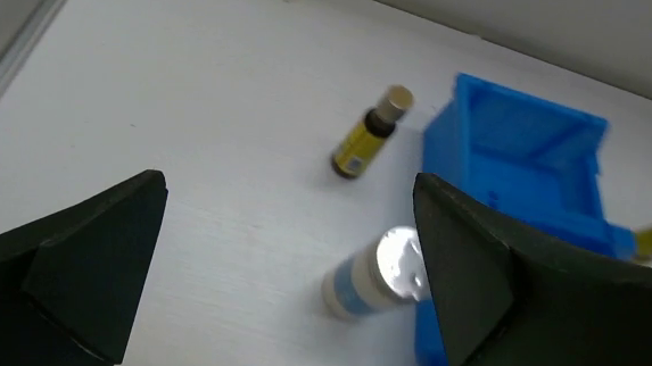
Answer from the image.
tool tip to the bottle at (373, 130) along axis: 20.7 centimeters
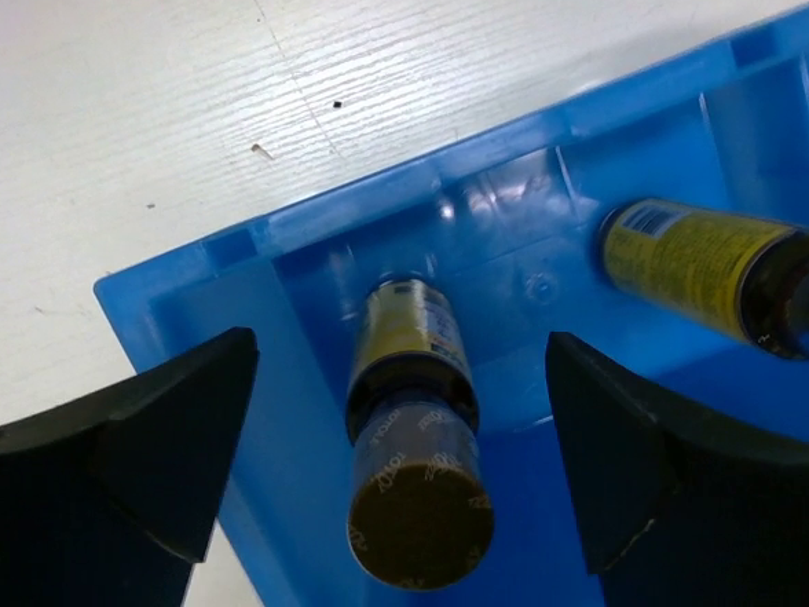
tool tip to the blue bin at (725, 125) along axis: 11.5 centimeters
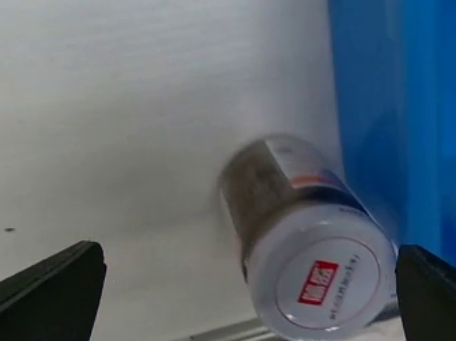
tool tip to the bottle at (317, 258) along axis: 3.2 centimeters
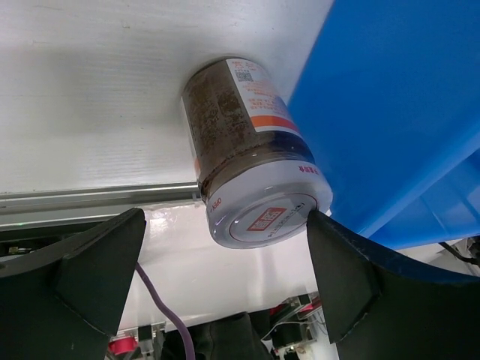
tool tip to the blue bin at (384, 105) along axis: 2.4 centimeters
